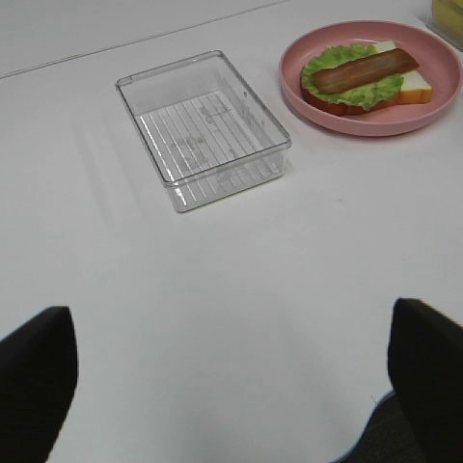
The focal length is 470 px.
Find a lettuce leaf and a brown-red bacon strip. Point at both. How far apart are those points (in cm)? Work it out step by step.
Lettuce leaf: at (367, 95), depth ≈ 53.6 cm
Brown-red bacon strip: at (357, 72), depth ≈ 55.5 cm
Offset across the image ≈ 3.2 cm
Depth offset = 55.5 - 53.6 = 1.9 cm
Straight-line distance = √(offset across the image² + depth offset²) = √(3.2² + 1.9²) = 3.7 cm
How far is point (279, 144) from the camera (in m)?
0.464
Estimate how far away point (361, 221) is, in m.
0.455
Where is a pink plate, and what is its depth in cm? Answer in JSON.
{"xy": [440, 68], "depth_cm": 57.7}
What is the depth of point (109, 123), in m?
0.578
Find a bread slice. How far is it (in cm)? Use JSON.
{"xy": [417, 91], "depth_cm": 54.3}
